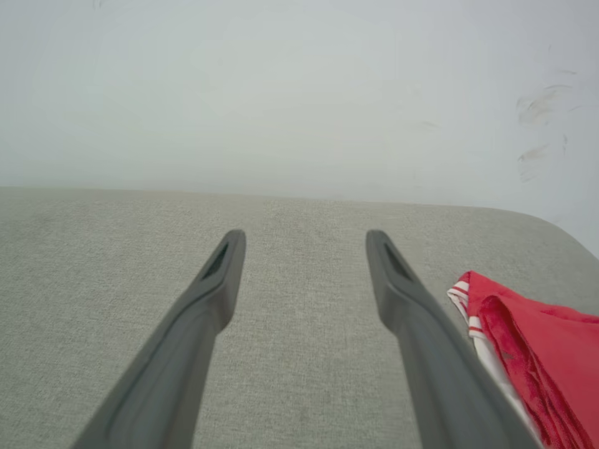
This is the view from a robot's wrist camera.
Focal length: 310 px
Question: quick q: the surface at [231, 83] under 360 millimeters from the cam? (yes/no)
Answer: No.

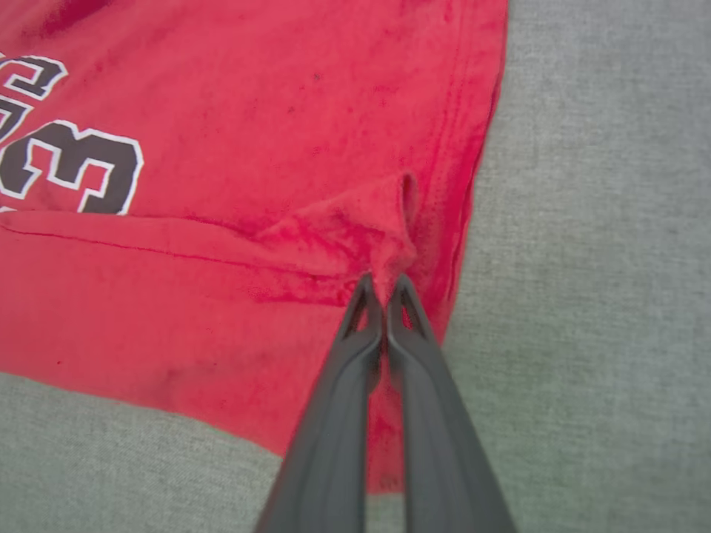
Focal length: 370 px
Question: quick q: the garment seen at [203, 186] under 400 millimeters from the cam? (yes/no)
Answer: Yes.

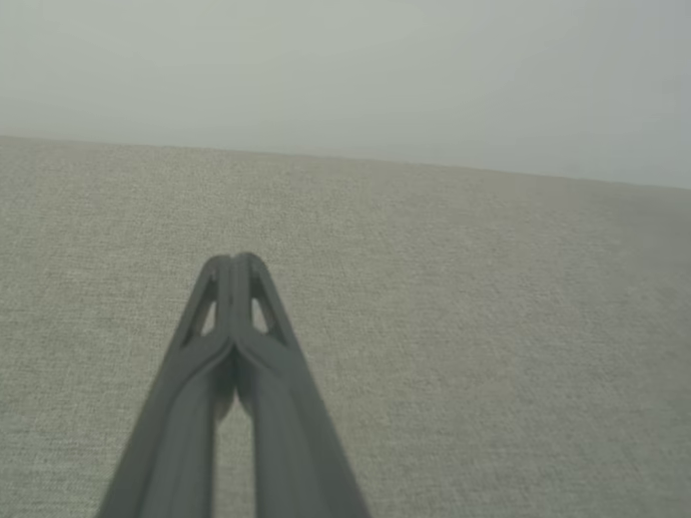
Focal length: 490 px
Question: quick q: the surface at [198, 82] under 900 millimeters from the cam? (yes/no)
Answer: Yes.

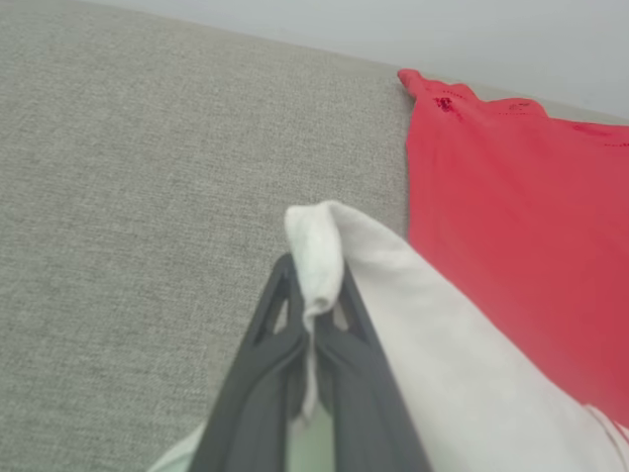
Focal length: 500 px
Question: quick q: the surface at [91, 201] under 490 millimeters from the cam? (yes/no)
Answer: Yes.

